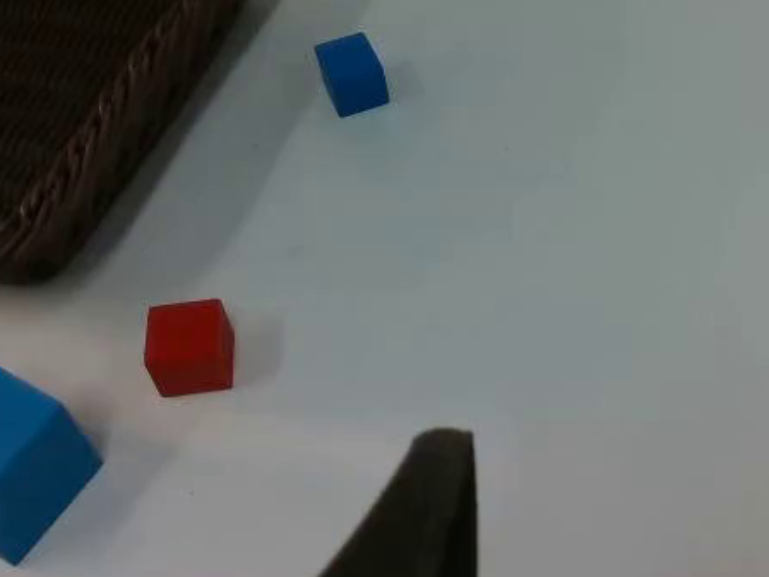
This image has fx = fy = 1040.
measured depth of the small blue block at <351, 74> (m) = 0.532
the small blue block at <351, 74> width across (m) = 0.030
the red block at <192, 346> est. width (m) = 0.035
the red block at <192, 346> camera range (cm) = 42.5
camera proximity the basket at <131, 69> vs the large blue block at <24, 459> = large blue block
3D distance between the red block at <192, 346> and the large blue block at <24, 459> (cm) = 7.3
